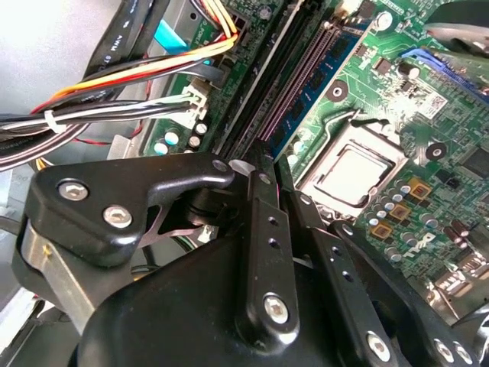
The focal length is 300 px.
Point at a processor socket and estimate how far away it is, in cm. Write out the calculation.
Location: (345, 177)
Edge pixels: (322, 204), (383, 136)
Size in the image = sqrt((383 - 322)^2 + (204 - 136)^2) = 91 px
Real size: about 5.5 cm
Depth = focal length * real size / size in the image = 300 * 5.5 / 91 = 18.1 cm
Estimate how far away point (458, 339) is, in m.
0.086
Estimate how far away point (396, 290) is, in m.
0.096
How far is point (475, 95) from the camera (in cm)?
16.4
